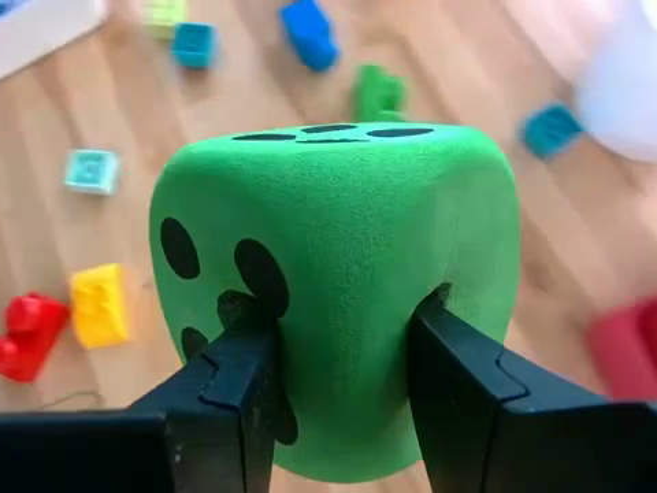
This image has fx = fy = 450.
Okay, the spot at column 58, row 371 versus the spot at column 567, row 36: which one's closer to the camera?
spot at column 58, row 371
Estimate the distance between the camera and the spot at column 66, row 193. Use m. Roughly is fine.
0.38
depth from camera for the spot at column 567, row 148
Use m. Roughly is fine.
0.38
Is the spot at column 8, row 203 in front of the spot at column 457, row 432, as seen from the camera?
No.
